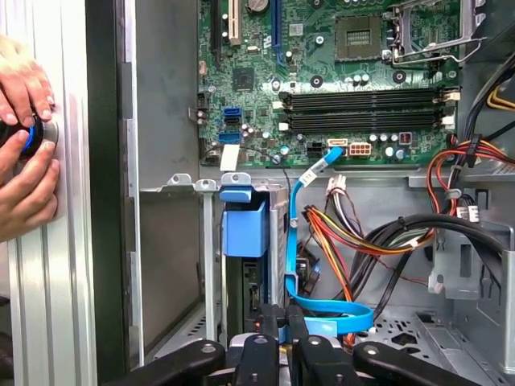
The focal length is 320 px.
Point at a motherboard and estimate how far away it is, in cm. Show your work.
Position in the image: (302, 78)
Endpoints: (198, 83), (459, 83)
Size in the image = 459 - 198 = 261 px
Physical size ≈ 24.8 cm
Distance = focal length * physical size / size in the image = 320 * 24.8 / 261 = 30.4 cm
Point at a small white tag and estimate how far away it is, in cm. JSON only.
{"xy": [231, 150], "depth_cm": 27.0}
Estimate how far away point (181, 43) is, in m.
0.299
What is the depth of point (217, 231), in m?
0.197
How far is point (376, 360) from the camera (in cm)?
10.1
